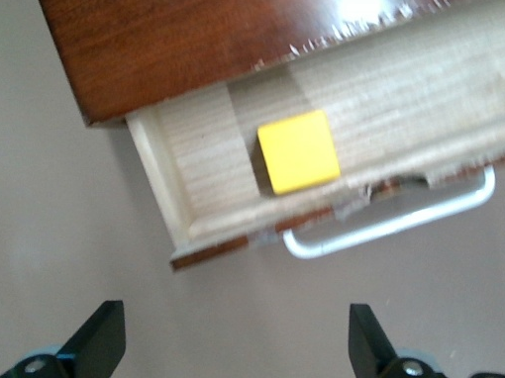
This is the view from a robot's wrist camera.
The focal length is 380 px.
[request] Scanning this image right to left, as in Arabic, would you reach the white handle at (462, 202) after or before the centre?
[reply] before
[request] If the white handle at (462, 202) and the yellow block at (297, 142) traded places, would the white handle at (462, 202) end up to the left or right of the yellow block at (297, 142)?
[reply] left
